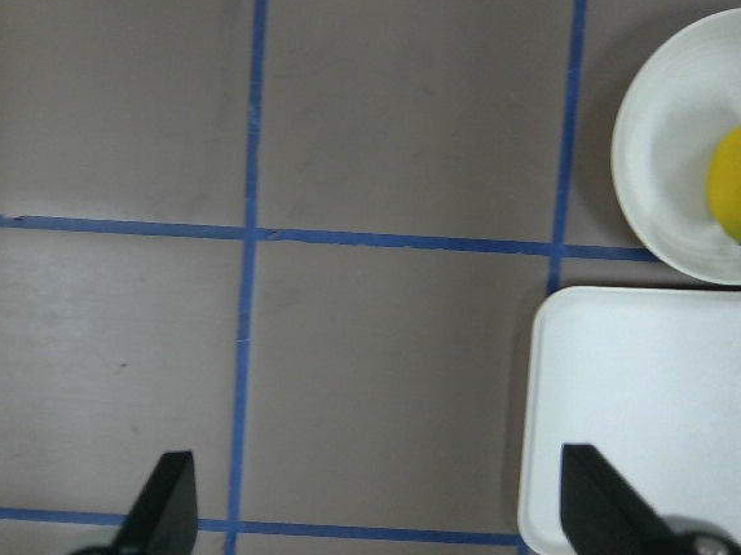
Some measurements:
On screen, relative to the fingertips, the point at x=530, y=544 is lower.
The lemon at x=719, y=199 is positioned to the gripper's right.
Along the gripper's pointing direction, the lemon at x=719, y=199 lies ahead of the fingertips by 11 in.
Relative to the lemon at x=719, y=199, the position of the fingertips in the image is lower.
